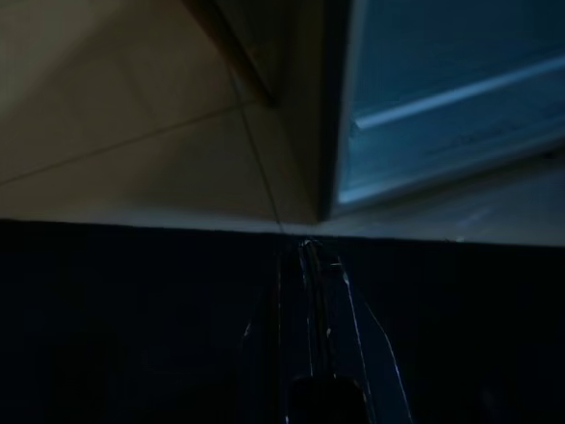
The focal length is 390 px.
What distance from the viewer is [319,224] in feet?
2.402

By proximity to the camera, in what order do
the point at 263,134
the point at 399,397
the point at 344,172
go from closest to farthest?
1. the point at 399,397
2. the point at 344,172
3. the point at 263,134

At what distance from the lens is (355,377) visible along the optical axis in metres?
0.063

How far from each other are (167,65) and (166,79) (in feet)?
0.138

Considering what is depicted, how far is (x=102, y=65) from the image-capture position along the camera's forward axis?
3.097ft

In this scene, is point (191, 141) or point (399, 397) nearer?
point (399, 397)

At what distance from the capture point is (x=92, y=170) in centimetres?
85.2

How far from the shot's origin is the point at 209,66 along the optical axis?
0.905 meters

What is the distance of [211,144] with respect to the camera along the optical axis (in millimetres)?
840

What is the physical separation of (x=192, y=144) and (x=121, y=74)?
0.280 m

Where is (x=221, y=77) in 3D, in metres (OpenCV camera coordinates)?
(-0.140, -0.311, 0.890)

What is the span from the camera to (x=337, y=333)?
69 mm

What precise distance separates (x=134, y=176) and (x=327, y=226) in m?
0.436

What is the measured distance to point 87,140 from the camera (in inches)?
34.57

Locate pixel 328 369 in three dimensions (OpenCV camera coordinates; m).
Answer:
(0.008, 0.027, 0.067)

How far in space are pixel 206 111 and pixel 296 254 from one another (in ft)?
2.755

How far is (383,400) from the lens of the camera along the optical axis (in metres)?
0.060

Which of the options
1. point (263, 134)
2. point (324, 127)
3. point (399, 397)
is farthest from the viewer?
point (263, 134)

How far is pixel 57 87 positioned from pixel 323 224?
0.747 m

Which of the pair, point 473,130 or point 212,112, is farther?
point 212,112

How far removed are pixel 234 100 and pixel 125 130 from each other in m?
0.259

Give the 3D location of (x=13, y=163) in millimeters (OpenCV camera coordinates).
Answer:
(-627, -113, 883)
